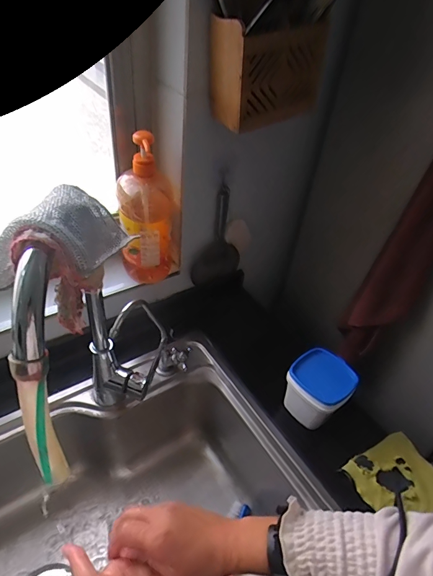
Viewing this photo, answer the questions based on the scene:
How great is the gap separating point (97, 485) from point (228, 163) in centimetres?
66.7

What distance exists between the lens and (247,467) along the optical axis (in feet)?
2.472

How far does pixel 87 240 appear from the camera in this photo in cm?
33.1

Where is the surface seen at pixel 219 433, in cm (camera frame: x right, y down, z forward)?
(0.7, 31.0, 79.0)

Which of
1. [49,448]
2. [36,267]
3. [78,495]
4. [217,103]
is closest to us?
[36,267]

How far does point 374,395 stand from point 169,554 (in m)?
0.557

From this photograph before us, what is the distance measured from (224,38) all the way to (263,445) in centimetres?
60.4

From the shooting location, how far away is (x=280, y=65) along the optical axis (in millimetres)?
491

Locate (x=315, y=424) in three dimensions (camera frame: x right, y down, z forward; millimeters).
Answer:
(167, 232, 630)

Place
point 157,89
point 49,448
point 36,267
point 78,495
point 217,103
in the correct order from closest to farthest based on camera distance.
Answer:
1. point 36,267
2. point 49,448
3. point 217,103
4. point 157,89
5. point 78,495

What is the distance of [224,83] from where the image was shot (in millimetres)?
504

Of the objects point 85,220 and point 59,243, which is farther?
point 85,220

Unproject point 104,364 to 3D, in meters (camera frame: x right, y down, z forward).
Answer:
(-0.176, 0.120, 0.585)

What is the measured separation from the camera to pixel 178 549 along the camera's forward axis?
34.8cm

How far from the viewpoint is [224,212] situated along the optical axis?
69.9cm

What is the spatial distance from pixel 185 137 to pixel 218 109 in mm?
70

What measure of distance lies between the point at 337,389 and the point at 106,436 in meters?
0.414

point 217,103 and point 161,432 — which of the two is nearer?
point 217,103

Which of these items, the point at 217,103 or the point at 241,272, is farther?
the point at 241,272

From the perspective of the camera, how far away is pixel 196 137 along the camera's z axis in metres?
0.588

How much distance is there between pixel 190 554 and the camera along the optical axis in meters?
0.349

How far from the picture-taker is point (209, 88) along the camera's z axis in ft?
1.761

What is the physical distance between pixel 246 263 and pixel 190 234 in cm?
19.2
